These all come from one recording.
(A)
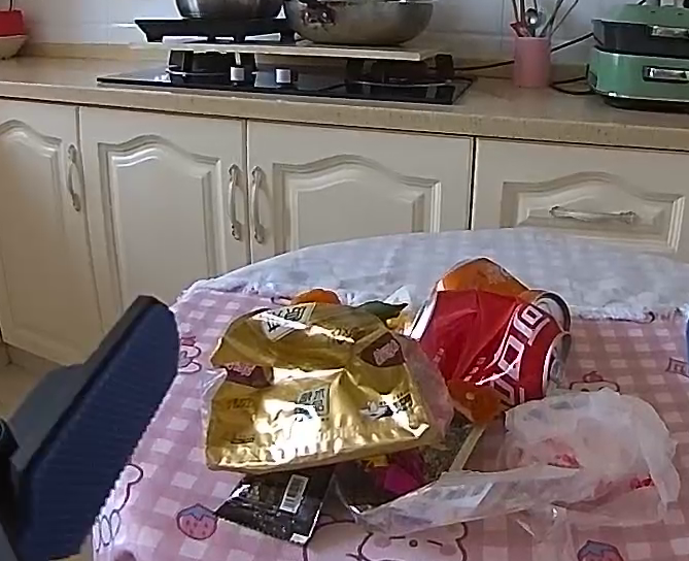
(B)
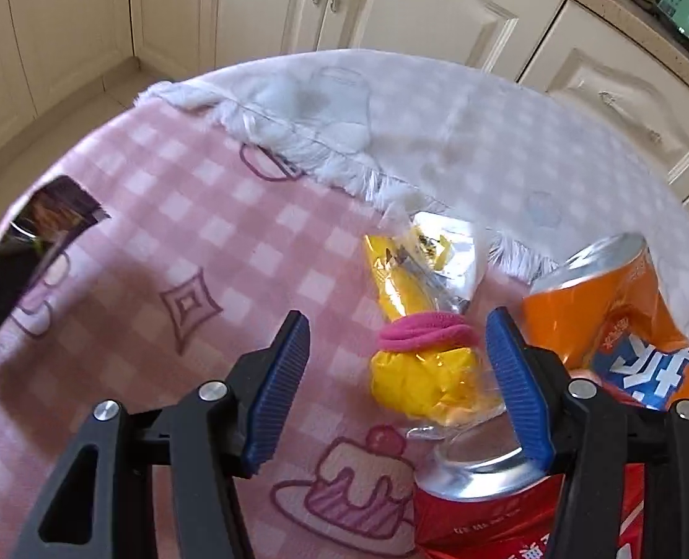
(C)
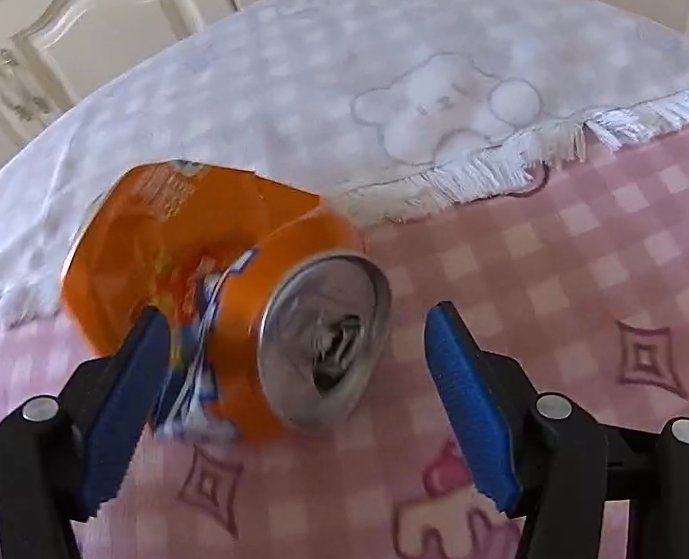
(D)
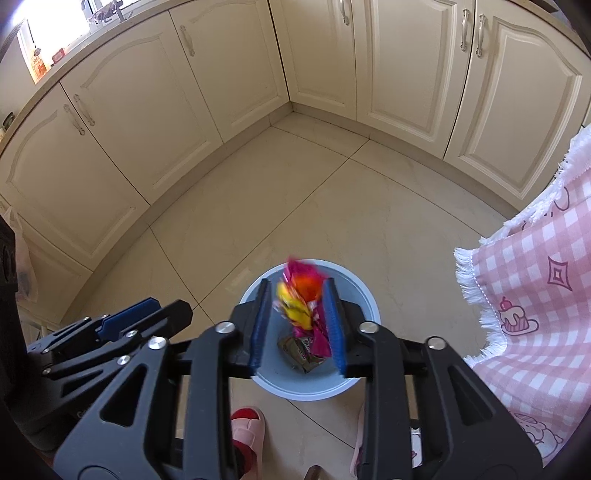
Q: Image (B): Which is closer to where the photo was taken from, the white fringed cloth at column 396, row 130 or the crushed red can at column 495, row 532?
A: crushed red can
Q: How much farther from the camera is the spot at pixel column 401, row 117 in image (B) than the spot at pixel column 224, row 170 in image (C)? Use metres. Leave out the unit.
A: 0.04
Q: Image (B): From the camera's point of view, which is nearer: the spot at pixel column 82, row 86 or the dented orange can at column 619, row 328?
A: dented orange can at column 619, row 328
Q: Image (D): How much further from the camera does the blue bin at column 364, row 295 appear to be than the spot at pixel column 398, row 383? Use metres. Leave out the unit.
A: 0.31
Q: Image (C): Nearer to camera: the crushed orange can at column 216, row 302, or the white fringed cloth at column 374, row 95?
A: crushed orange can
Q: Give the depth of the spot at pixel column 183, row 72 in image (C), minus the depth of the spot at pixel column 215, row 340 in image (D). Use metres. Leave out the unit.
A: 0.21
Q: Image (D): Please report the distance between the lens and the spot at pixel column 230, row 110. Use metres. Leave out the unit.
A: 0.88
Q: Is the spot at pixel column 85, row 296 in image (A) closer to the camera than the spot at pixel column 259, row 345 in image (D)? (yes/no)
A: No.
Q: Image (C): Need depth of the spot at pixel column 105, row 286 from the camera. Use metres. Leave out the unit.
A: 0.14
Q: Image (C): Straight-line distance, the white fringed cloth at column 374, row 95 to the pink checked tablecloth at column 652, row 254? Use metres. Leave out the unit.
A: 0.15
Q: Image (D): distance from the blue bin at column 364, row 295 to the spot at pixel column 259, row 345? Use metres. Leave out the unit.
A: 0.32
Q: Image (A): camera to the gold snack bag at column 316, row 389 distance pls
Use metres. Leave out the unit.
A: 0.34
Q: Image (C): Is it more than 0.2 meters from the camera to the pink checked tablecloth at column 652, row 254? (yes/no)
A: No.
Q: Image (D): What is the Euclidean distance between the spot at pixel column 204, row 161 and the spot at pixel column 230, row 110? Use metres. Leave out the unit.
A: 0.26
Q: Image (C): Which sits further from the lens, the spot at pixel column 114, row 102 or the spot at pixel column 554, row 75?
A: spot at pixel column 114, row 102
